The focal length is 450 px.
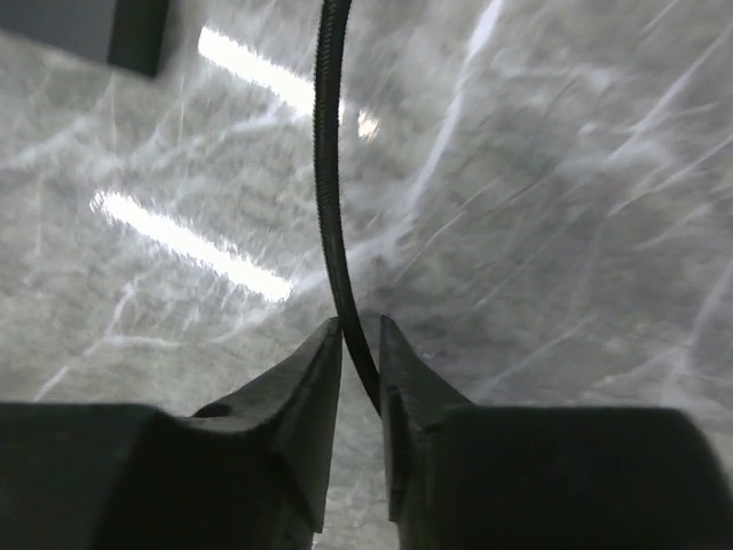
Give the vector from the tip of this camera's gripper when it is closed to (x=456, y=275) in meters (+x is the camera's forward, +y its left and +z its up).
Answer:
(0.007, -0.033, 0.017)

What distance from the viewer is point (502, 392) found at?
0.548 feet

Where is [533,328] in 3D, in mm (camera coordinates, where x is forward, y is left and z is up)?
(160, -56, -20)

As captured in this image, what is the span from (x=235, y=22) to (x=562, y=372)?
0.533ft

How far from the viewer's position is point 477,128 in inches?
5.68

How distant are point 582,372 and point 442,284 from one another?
0.061 m

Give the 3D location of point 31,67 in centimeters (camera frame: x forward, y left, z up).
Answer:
(14.6, 11.3, 6.7)

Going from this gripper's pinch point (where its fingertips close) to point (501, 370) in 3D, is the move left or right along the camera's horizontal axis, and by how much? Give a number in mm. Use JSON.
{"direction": "right", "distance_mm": 51}

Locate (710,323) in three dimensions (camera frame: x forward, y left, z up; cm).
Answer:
(15.6, -11.8, -1.8)

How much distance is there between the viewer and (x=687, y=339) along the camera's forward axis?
0.158 m

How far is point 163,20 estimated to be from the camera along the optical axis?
13.9 centimetres

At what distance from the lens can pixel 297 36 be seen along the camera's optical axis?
0.140 m

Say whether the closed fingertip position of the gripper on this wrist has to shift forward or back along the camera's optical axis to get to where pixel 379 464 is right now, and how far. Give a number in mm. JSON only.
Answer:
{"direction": "forward", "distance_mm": 28}

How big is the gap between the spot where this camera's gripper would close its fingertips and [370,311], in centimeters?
1.4

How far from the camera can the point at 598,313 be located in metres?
0.157

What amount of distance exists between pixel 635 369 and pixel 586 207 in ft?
0.206

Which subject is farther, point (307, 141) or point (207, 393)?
point (207, 393)

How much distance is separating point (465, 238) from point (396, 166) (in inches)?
1.32

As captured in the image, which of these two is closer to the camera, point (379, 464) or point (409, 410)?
point (409, 410)

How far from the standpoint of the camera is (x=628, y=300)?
156 mm

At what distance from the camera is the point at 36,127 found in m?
0.151

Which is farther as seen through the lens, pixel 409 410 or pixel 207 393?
pixel 207 393

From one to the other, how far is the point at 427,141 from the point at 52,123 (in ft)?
0.415

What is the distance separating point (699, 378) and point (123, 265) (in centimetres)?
21.3

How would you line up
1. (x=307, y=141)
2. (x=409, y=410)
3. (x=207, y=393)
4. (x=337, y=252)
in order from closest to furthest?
(x=409, y=410), (x=337, y=252), (x=307, y=141), (x=207, y=393)

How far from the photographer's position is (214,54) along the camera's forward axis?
0.143 meters

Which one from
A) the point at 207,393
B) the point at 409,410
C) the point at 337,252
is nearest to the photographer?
the point at 409,410
